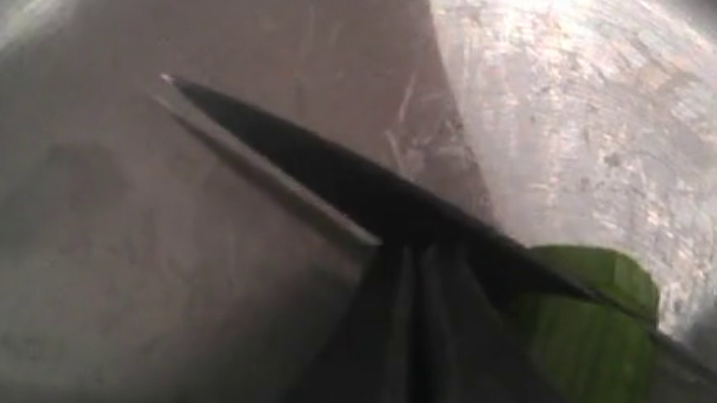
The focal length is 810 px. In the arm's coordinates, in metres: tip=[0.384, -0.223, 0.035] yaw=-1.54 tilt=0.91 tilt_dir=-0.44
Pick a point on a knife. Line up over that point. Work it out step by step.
Knife: at (294, 161)
Where the gripper would land: (360, 320)
Offset right in the image ≈ -0.015 m
Offset up in the image ≈ 0.023 m
Image right, in the arm's axes = (cos(yaw), sin(yaw)) = (cos(-1.54), sin(-1.54)) = (0.031, -1.000)
Image up, in the arm's axes = (-sin(yaw), cos(yaw)) = (1.000, 0.031)
Move = offset right * image right + offset up * image up = -0.015 * (0.031, -1.000) + 0.023 * (1.000, 0.031) = (0.023, 0.016) m
Goal = tip + move = (0.384, -0.223) + (0.023, 0.016) = (0.407, -0.207) m
Distance to move = sqrt(0.023^2 + 0.016^2) = 0.028 m
Lined up to begin with (within 0.02 m)? 0.028 >= 0.02, so no
